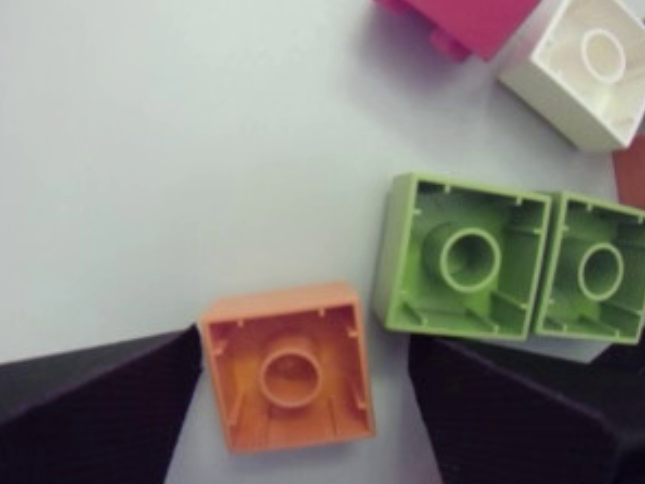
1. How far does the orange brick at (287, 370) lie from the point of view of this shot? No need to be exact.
About 10 cm.
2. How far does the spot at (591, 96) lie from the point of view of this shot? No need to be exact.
About 10 cm.
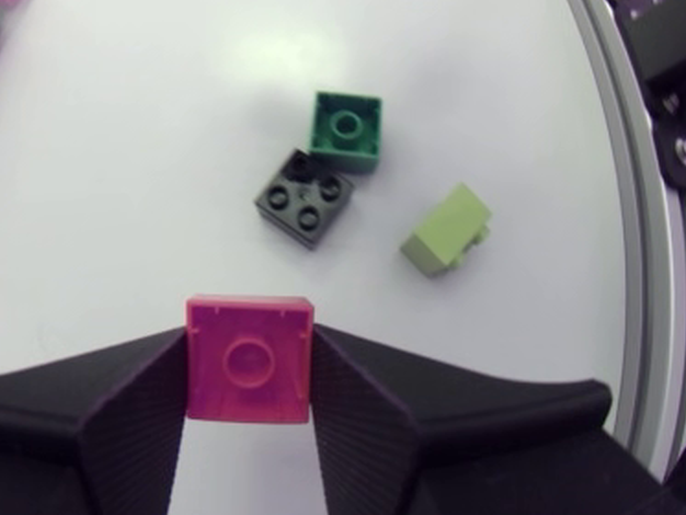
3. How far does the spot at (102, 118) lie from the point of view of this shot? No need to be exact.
About 19 cm.
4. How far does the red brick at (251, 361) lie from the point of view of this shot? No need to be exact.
About 10 cm.
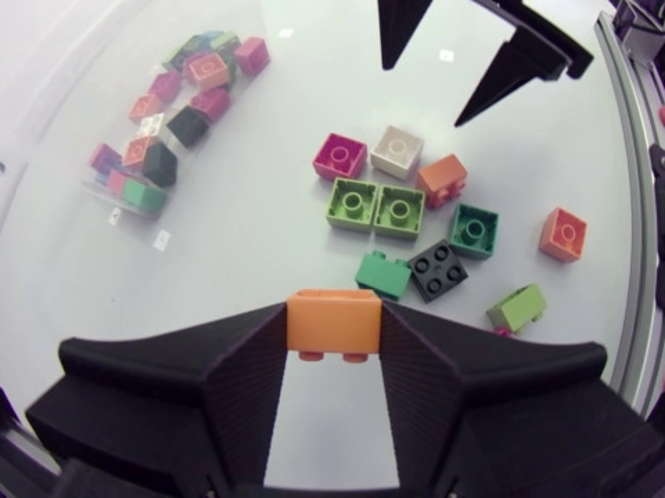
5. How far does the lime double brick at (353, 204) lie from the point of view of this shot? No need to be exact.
About 23 cm.
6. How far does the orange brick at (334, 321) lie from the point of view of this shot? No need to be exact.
About 10 cm.
